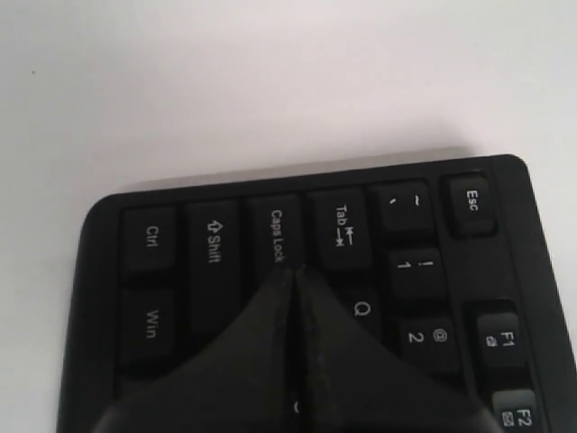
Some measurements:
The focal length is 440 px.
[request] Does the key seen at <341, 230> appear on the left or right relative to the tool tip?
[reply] right
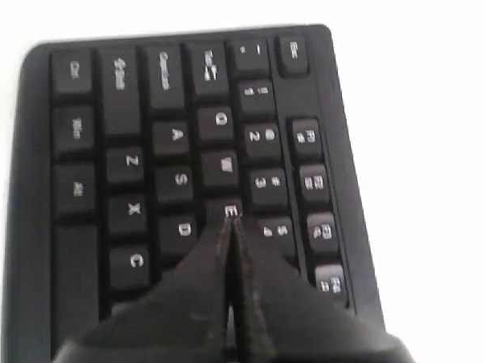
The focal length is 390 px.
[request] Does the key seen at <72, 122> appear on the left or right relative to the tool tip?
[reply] left
